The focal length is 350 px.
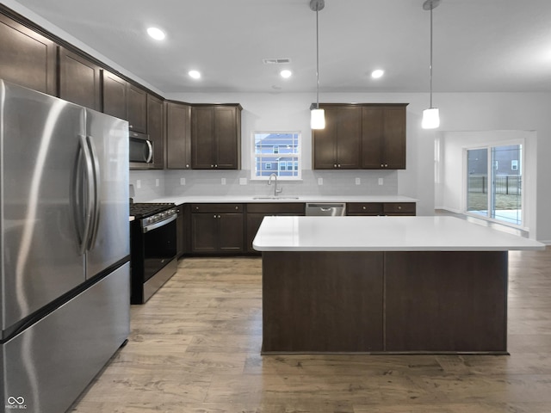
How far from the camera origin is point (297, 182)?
583 cm

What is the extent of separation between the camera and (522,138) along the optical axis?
6922mm

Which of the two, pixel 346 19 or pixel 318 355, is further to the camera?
pixel 346 19

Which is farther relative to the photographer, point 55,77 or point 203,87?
point 203,87

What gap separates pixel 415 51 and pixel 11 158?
387cm

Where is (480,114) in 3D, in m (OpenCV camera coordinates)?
(3.37, -1.52, 5.76)

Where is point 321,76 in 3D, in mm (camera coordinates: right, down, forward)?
(628, -1778, 4785)

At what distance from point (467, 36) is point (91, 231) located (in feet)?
12.3

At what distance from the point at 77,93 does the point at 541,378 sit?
12.7 ft

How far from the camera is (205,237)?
16.8 ft

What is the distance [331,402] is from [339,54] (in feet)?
11.4

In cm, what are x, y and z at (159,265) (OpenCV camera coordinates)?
(-127, 65, 386)

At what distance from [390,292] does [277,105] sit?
4.10 m

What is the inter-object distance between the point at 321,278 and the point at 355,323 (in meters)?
0.39

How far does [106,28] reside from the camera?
10.8 ft

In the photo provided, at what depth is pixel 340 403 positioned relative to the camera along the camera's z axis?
1.88 metres

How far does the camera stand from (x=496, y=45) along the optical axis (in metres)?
3.70

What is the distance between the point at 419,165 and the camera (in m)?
5.76

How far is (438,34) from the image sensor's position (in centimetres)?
342

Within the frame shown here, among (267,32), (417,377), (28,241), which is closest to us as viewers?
(28,241)

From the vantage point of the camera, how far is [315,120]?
9.16 ft

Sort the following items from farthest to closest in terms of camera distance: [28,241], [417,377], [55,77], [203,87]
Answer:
[203,87] > [55,77] > [417,377] > [28,241]

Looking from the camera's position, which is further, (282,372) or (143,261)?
(143,261)
